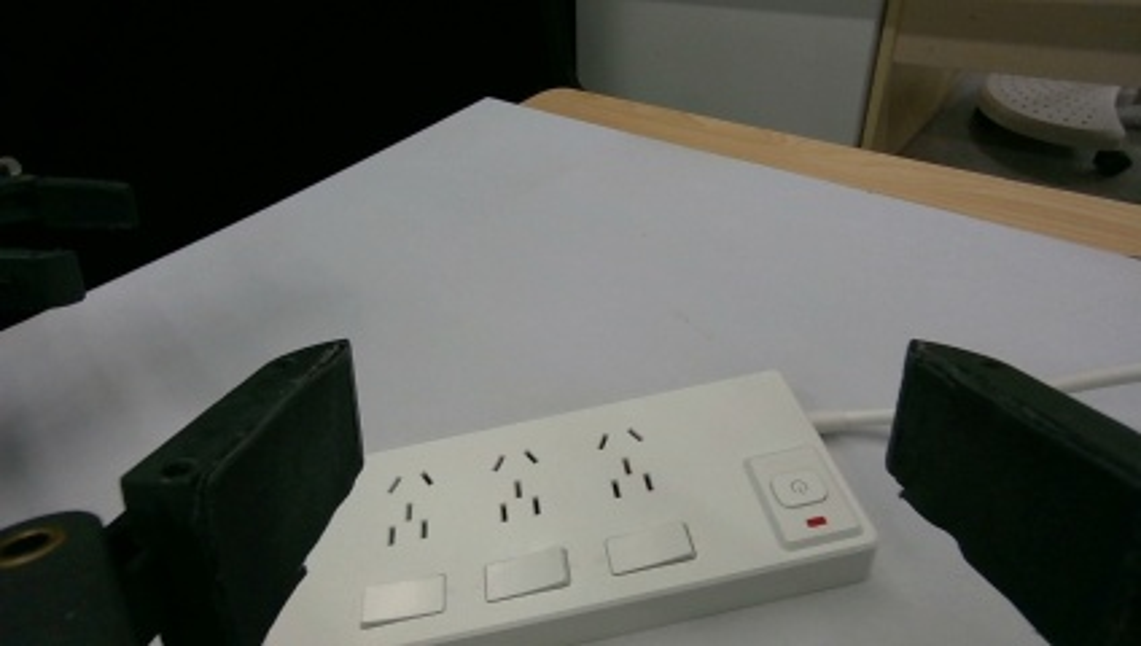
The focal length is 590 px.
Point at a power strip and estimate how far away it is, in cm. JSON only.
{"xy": [596, 523], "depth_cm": 21.5}
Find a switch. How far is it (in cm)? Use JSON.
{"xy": [652, 547], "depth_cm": 20.4}
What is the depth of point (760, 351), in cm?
30.0
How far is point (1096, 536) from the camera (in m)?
0.062
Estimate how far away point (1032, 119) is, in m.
1.462
